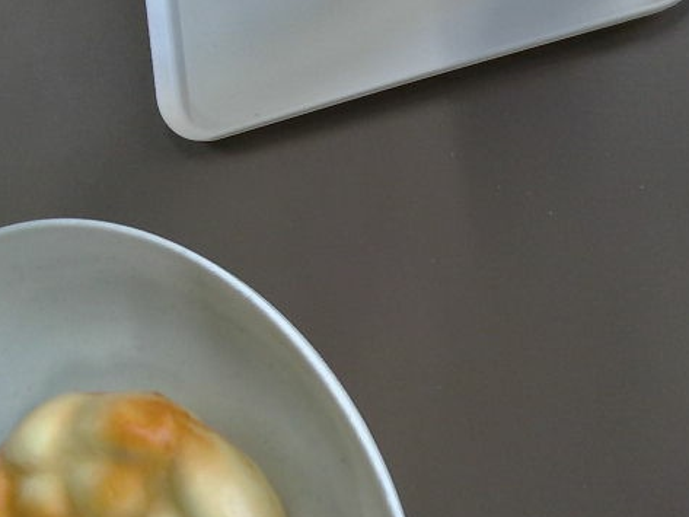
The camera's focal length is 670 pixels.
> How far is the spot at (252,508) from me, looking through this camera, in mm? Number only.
159
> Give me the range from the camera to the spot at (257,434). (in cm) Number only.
17.0
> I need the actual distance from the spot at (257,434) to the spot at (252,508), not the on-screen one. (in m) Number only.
0.019
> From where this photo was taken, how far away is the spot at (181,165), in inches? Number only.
16.4
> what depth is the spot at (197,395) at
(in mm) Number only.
180
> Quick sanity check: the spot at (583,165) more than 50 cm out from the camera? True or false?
false
